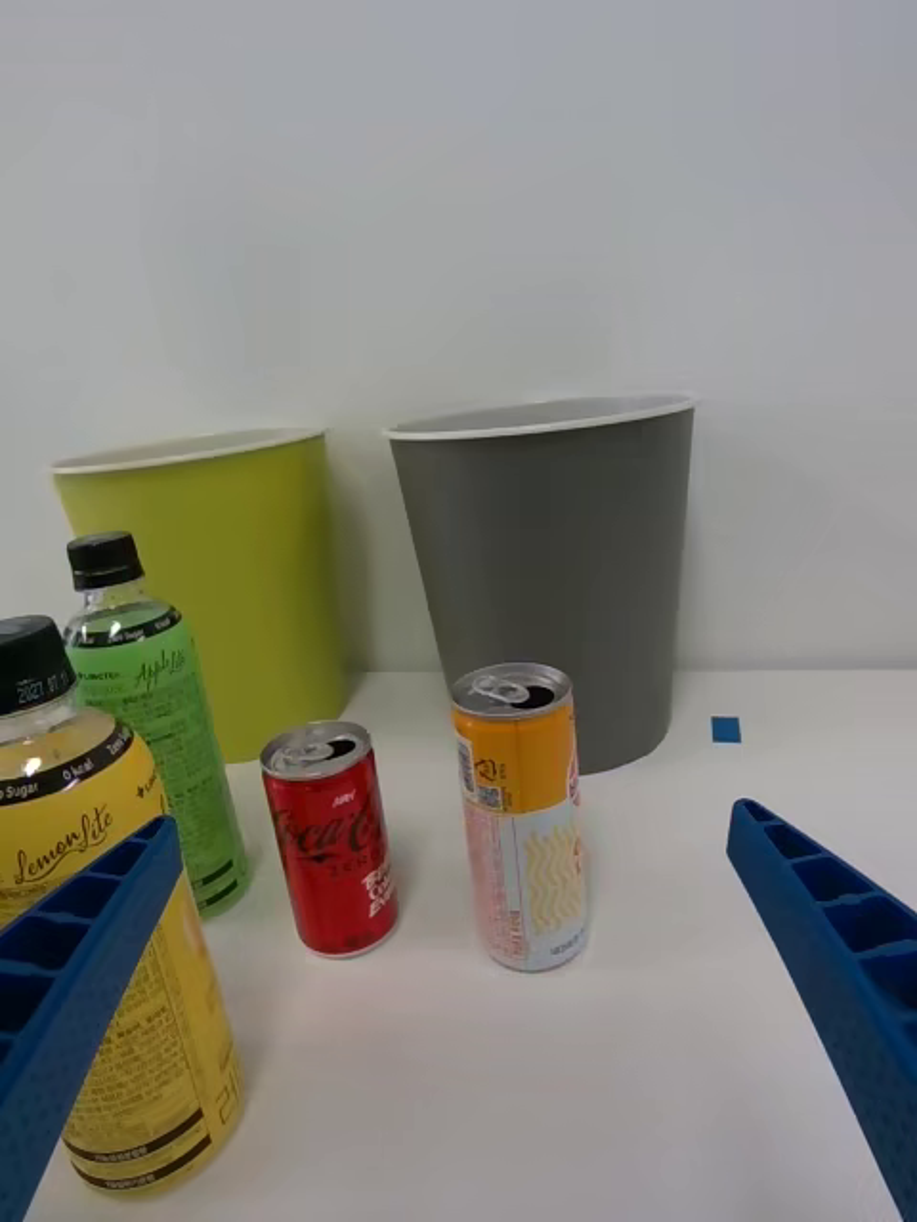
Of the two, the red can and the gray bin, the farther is the gray bin.
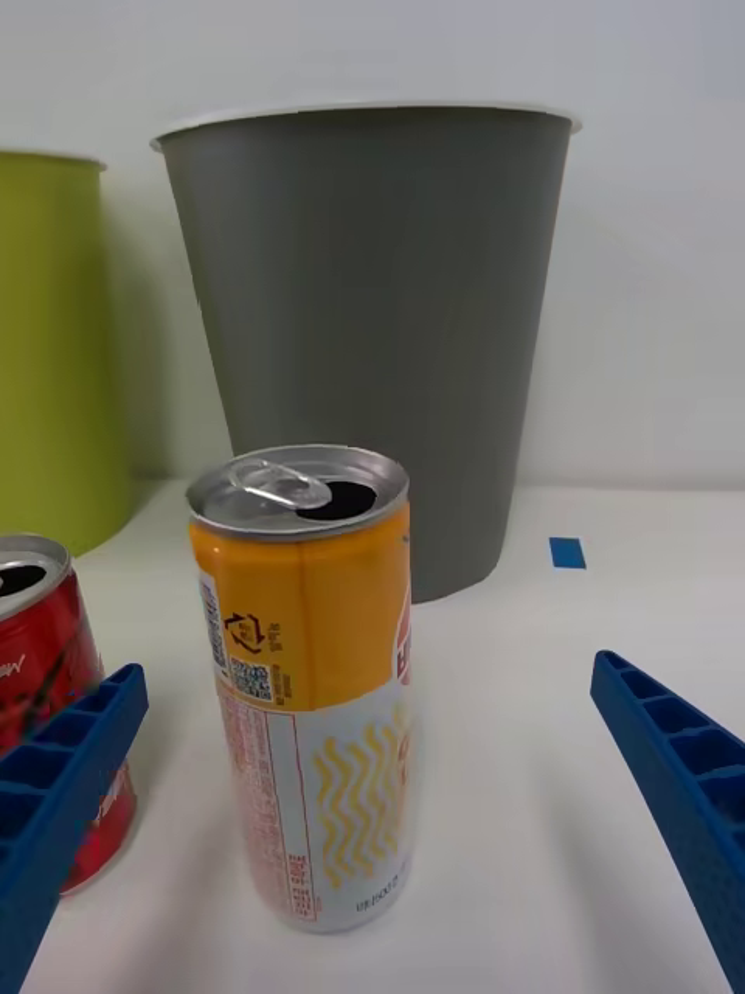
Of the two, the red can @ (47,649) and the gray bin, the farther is the gray bin.
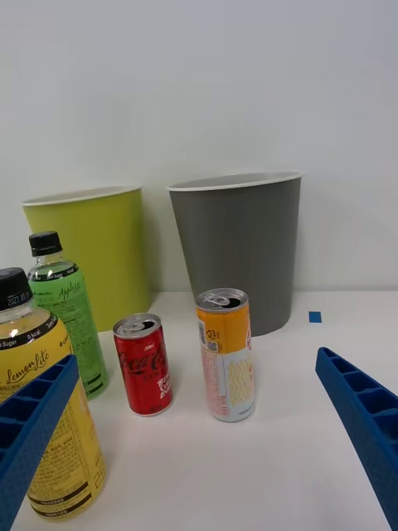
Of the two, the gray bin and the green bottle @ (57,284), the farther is the gray bin.
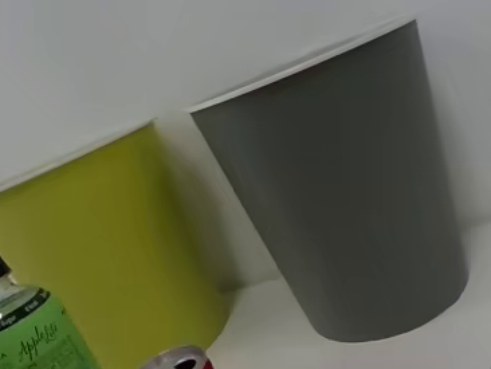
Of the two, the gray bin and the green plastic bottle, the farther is the gray bin.
